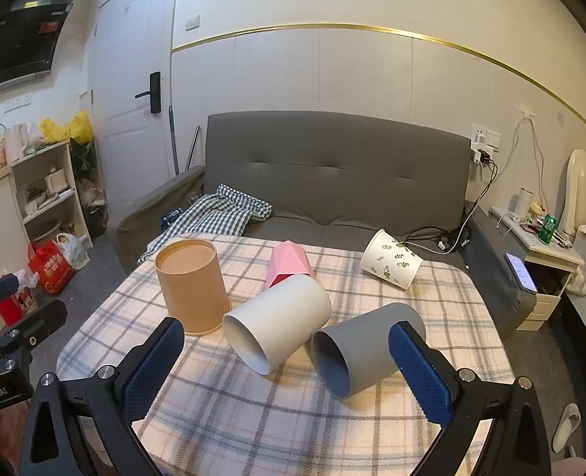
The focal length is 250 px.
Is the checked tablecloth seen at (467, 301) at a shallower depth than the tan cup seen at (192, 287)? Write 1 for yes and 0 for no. 0
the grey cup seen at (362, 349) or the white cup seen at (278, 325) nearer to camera The grey cup, it seems.
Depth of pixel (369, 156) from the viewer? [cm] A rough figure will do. Somewhere near 87 cm.
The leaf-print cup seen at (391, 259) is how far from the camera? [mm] Somewhere near 332 mm.
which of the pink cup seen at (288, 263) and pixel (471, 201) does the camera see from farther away The farther one is pixel (471, 201).
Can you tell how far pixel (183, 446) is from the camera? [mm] It's about 139 mm away.
